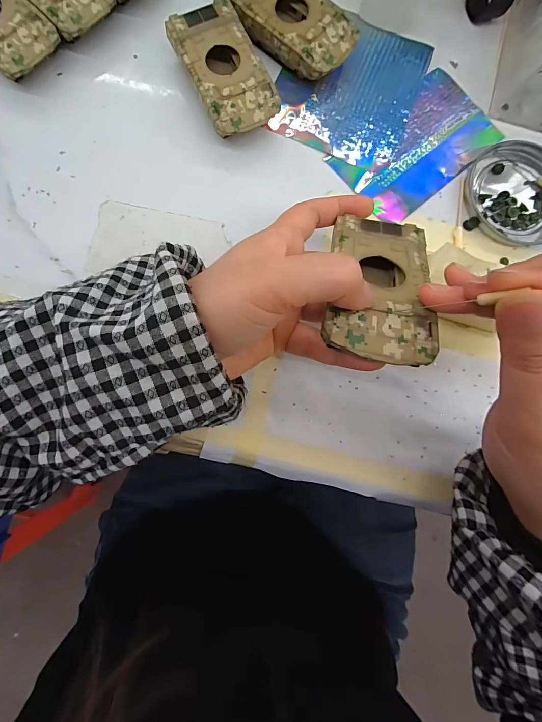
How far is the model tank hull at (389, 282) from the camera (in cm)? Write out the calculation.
Edges: (383, 221), (383, 363)
True span ≈ 7.3 cm
Span in pixels = 363 − 221 = 142 px
Focal length ≈ 330 px
Depth = focal length × true span / span in pixels = 330 × 7.3 / 142 = 17.0 cm
